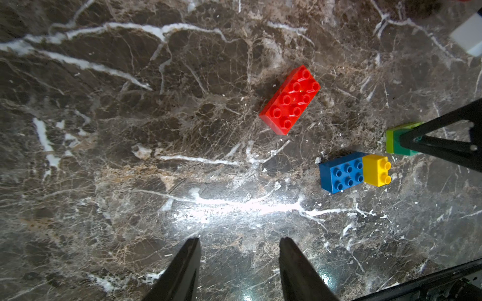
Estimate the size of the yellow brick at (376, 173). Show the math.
Real size ~ 3.5 cm
Edges: (376, 155), (376, 186)
Size in pixels = 186 - 155 = 31 px
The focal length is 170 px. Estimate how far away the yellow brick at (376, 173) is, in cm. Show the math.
Distance = focal length * real size / size in pixels = 170 * 3.5 / 31 = 19.2 cm
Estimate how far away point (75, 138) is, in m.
0.144
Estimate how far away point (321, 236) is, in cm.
23.6
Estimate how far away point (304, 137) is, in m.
0.207
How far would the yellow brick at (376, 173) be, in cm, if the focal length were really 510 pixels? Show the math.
Distance = focal length * real size / size in pixels = 510 * 3.5 / 31 = 57.6 cm
